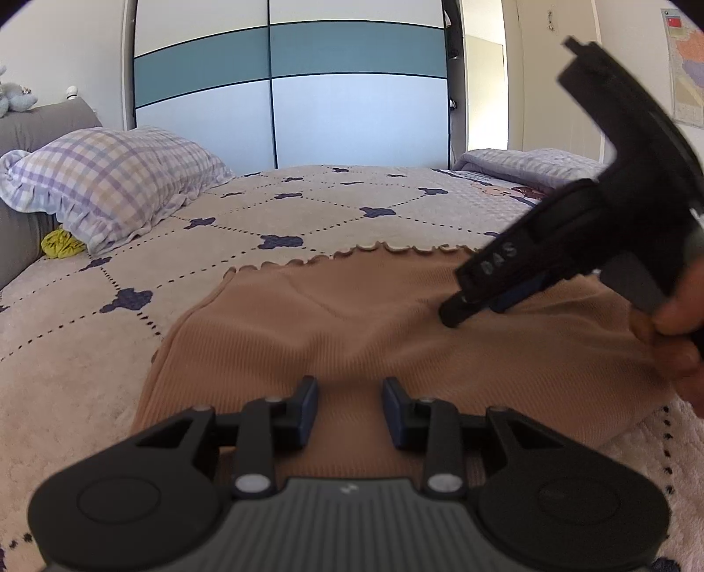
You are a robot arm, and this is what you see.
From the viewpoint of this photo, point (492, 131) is 84.8 inches away.
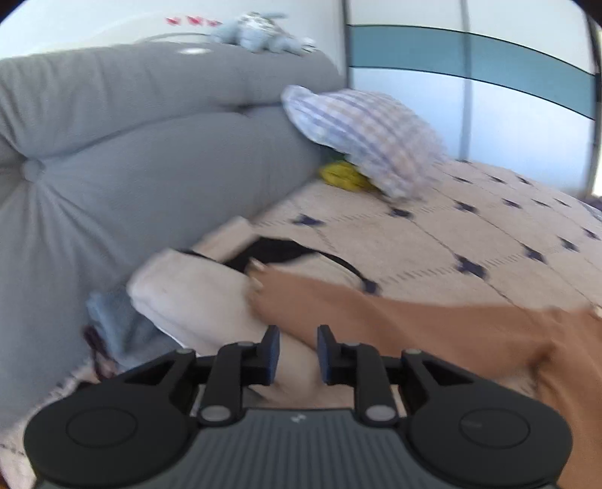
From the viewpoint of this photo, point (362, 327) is 9.8 inches away.
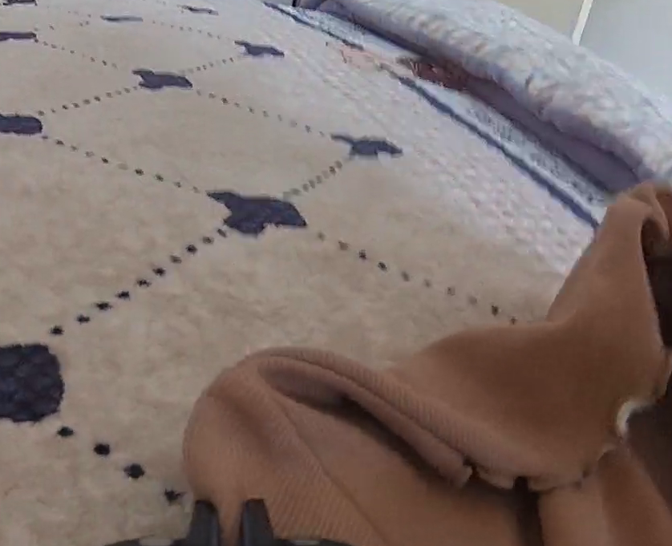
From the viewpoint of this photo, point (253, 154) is 17.7 inches away.
